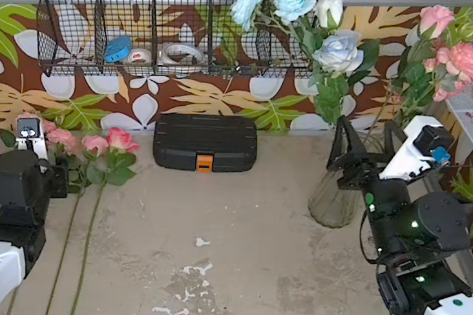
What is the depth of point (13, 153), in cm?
68.1
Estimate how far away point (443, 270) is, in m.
0.597
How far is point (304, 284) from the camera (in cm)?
96.6
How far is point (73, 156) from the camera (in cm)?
117.1
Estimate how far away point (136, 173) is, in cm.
115.0
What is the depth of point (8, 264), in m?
0.589
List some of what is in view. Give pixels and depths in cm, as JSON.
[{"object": "tape roll in basket", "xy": [179, 51], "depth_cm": 99.8}, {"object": "blue object in basket", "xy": [117, 49], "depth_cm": 96.4}, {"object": "black wire basket back", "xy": [111, 23], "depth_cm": 99.1}, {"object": "mixed pastel flower bouquet", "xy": [336, 55], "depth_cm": 78.7}, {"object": "black tool case orange latch", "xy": [204, 143], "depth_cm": 115.0}]
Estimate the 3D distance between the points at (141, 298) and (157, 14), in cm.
58.1
